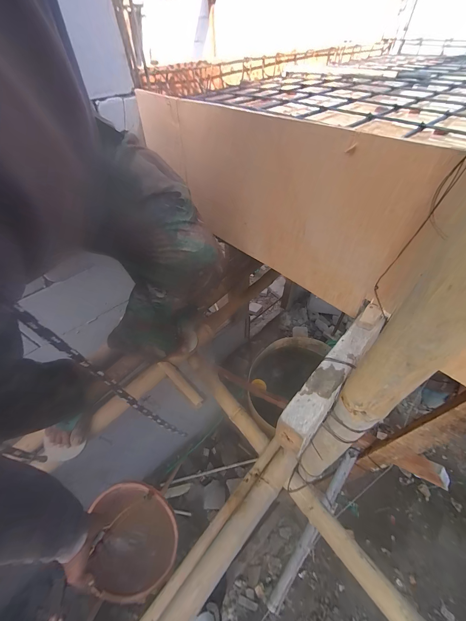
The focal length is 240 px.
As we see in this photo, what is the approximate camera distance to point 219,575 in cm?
53.0

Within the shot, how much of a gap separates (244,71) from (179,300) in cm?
155.6

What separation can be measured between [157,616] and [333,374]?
2.172ft

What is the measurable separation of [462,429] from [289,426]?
1.565 ft

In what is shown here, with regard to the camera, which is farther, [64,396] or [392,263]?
[64,396]

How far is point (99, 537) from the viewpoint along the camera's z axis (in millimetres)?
582

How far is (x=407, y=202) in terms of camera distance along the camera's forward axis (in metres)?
0.30

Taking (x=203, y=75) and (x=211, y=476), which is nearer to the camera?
(x=203, y=75)

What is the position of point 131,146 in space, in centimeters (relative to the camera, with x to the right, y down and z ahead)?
(-17.5, -28.4, 41.1)

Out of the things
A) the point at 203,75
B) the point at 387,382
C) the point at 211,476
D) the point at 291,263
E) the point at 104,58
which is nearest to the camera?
the point at 387,382

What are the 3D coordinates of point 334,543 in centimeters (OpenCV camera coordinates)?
(26.7, 61.2, 62.5)

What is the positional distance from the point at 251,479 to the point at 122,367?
54.5 cm

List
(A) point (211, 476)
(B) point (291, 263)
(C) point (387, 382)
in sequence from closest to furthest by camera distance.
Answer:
(C) point (387, 382)
(B) point (291, 263)
(A) point (211, 476)

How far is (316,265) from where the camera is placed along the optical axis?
45.7cm

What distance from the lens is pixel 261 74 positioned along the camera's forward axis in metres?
1.42

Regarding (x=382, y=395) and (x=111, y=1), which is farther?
(x=111, y=1)

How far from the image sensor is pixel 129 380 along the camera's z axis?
809 mm

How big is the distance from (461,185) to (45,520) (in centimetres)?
71.7

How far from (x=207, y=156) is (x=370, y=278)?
1.412ft

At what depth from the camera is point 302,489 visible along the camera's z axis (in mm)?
709

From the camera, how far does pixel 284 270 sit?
0.53 metres

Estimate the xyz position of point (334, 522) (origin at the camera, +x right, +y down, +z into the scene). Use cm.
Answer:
(28.1, 58.6, 65.8)

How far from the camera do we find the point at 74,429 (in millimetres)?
678
